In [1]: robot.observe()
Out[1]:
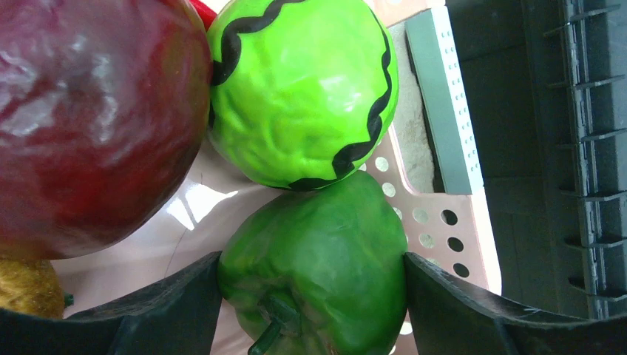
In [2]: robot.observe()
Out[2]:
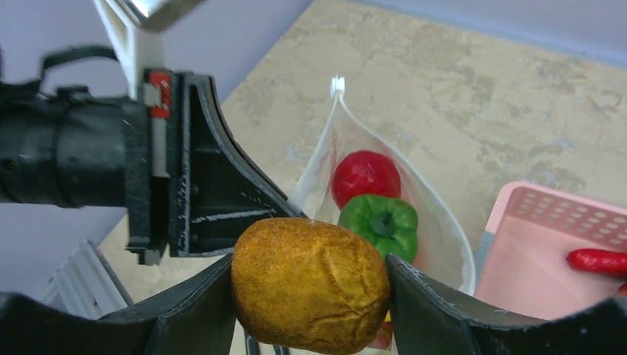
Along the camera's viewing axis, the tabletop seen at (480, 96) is 483 mm out.
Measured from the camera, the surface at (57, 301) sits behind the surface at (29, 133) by 435 mm.
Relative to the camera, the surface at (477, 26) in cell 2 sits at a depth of 541 mm.
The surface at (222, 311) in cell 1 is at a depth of 159 mm.
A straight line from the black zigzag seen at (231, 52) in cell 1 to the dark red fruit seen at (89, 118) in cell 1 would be 44 mm long.
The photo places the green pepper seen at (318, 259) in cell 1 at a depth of 105 mm.
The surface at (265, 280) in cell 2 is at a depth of 112 mm.
